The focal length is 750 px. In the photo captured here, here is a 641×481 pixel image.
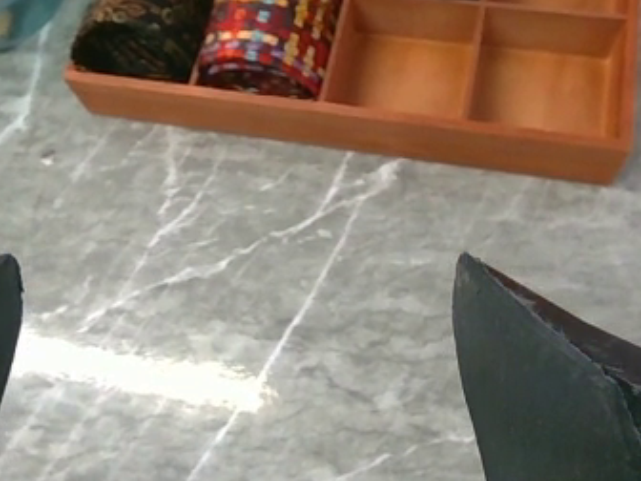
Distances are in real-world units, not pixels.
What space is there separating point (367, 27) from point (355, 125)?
3.37 inches

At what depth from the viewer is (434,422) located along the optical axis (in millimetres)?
426

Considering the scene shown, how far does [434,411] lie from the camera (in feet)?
1.406

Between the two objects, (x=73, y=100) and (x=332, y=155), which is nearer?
(x=332, y=155)

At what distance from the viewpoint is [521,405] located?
0.374 feet

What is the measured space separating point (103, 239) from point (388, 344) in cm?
19.4

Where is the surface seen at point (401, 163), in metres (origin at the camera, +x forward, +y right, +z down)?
(0.480, 0.051, -0.049)

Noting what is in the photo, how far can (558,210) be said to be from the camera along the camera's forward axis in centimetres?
46.0

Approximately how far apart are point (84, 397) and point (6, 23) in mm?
270

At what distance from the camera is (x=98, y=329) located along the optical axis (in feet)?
1.517

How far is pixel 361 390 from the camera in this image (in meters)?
0.436

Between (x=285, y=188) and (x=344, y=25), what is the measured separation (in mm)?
109

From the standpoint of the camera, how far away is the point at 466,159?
0.467 meters

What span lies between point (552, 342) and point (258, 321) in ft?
1.181

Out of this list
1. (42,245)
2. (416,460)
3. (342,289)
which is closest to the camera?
(416,460)

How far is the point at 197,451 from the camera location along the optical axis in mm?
433

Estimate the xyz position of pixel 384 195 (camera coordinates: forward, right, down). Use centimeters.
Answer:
(47.4, 3.9, -2.9)

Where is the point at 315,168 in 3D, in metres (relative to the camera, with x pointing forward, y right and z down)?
(0.485, -0.004, -0.047)

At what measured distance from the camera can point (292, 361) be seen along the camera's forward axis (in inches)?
17.51

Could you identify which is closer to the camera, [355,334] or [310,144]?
[355,334]

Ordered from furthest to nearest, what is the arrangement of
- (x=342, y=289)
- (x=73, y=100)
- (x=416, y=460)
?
(x=73, y=100), (x=342, y=289), (x=416, y=460)

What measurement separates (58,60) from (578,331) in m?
0.507

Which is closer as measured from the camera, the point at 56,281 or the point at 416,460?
the point at 416,460
